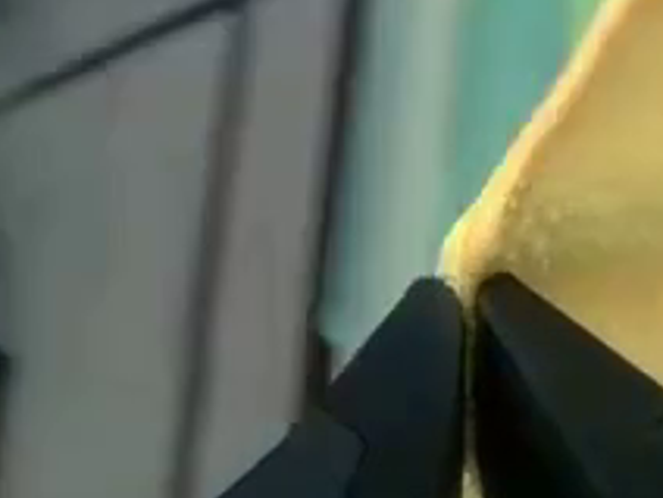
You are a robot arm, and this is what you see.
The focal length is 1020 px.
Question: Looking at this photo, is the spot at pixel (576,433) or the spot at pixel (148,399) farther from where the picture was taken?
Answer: The spot at pixel (148,399)

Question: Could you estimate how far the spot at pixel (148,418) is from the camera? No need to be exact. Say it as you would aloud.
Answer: Two hundred forty centimetres

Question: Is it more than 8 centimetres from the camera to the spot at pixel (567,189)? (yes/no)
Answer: Yes

